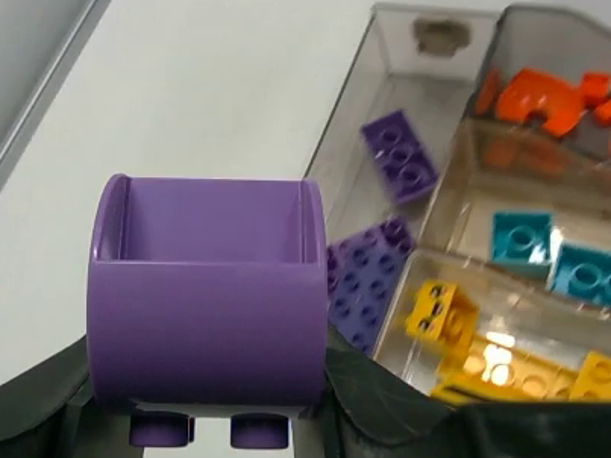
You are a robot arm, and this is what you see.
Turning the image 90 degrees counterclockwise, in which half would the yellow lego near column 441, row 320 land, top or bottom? top
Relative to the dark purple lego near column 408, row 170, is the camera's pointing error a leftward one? yes
